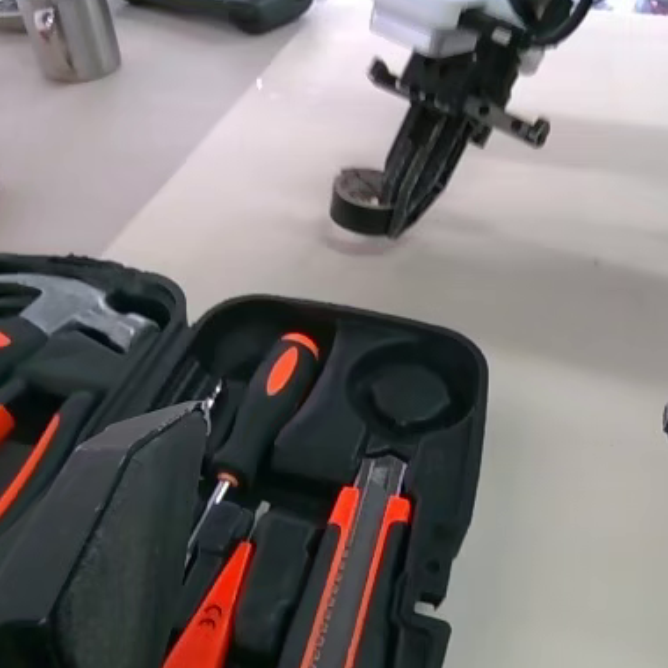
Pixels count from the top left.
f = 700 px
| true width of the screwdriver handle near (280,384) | 2.2 cm |
